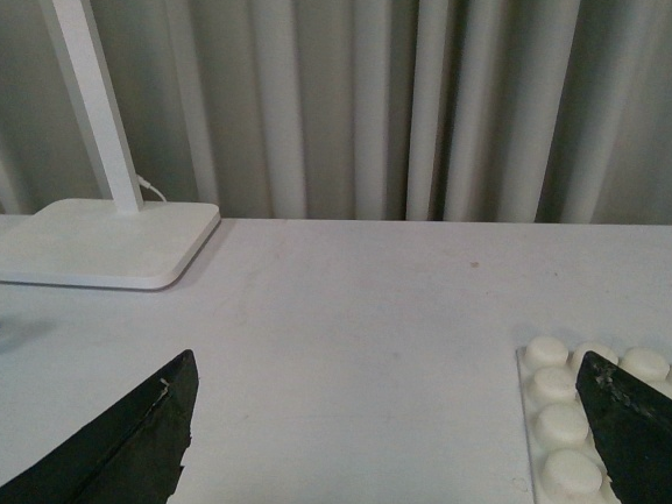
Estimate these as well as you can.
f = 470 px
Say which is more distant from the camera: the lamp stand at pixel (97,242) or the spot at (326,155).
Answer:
the spot at (326,155)
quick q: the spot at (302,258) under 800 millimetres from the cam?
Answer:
yes
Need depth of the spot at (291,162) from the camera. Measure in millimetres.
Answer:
548 millimetres
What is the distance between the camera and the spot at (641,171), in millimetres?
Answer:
533 millimetres
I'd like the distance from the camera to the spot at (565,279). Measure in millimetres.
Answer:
422 millimetres
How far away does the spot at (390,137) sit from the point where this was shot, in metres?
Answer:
0.533 metres
